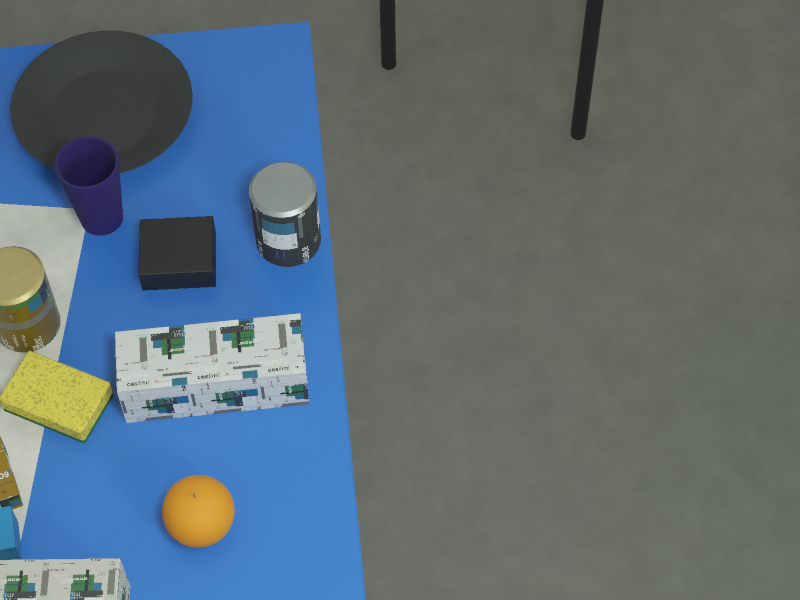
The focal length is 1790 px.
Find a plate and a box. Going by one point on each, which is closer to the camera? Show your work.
Plate: pixel (102, 97), depth: about 214.9 cm
Box: pixel (211, 368), depth: about 187.8 cm
Compare the depths: 187.8 < 214.9
Answer: box
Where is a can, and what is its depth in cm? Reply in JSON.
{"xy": [25, 302], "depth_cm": 188.8}
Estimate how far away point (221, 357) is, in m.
1.885
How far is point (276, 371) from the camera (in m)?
1.875
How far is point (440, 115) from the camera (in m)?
3.266
